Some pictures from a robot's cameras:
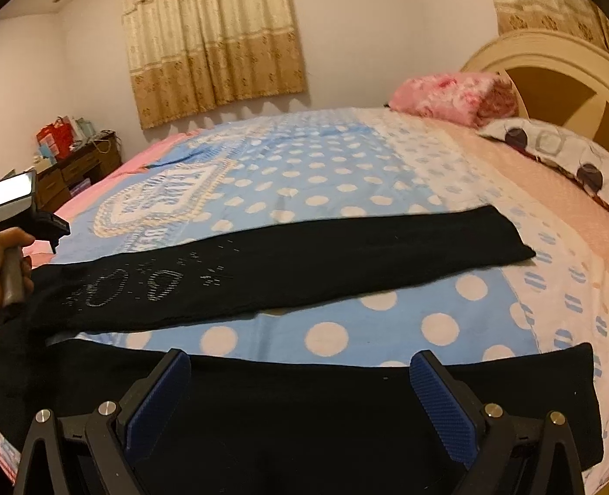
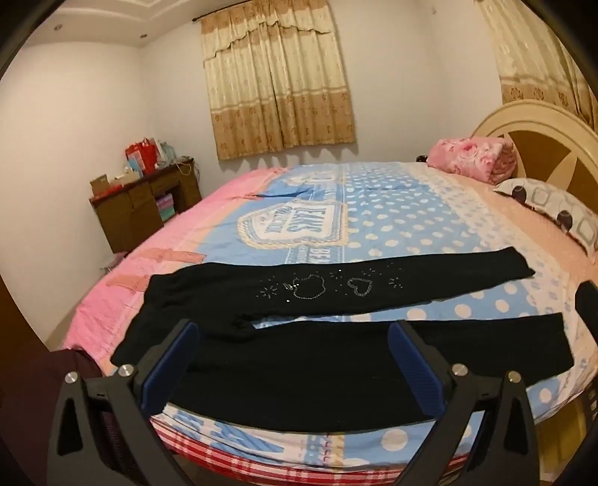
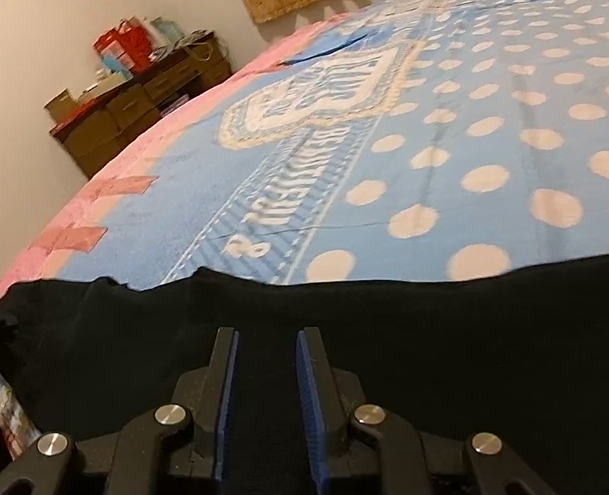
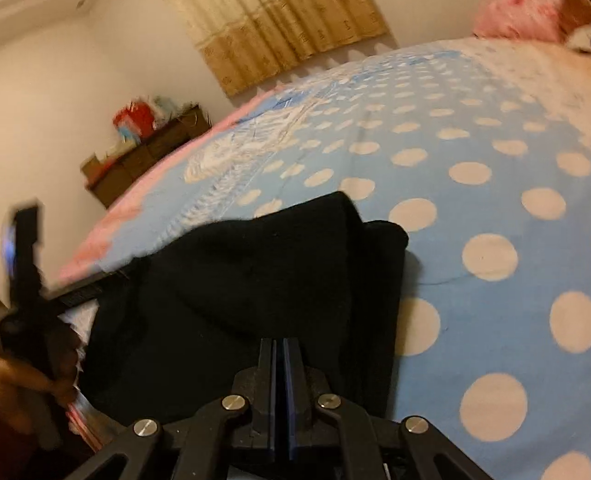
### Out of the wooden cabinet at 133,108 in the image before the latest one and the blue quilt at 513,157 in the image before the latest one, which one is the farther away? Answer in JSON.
{"result": "wooden cabinet"}

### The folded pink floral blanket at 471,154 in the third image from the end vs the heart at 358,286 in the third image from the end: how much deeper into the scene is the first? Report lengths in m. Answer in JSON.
{"result_m": 0.496}

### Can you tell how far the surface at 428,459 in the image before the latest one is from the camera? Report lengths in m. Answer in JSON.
{"result_m": 0.067}

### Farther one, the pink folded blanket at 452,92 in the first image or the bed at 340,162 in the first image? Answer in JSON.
{"result": "pink folded blanket"}

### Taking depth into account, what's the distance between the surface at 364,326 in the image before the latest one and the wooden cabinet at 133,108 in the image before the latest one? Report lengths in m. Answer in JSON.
{"result_m": 2.175}

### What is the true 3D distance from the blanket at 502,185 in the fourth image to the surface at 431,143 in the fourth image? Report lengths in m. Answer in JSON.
{"result_m": 0.092}

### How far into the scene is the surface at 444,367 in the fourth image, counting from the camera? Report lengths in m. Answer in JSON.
{"result_m": 0.091}

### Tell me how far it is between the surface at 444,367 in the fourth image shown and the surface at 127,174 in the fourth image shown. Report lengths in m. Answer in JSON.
{"result_m": 2.232}

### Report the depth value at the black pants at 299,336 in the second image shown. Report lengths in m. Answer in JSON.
{"result_m": 0.316}

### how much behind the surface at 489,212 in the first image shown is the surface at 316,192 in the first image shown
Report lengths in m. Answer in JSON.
{"result_m": 0.103}

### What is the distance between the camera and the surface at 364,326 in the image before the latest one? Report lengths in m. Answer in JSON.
{"result_m": 0.167}

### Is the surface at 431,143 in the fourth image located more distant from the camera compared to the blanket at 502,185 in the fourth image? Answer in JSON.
{"result": true}

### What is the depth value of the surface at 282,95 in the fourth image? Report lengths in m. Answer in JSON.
{"result_m": 0.945}

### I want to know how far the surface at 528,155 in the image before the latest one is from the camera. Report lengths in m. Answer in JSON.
{"result_m": 0.221}

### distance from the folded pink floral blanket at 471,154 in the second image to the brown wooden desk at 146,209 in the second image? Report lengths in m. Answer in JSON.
{"result_m": 2.454}

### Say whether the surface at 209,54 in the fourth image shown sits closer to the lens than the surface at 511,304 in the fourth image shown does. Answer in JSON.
{"result": false}

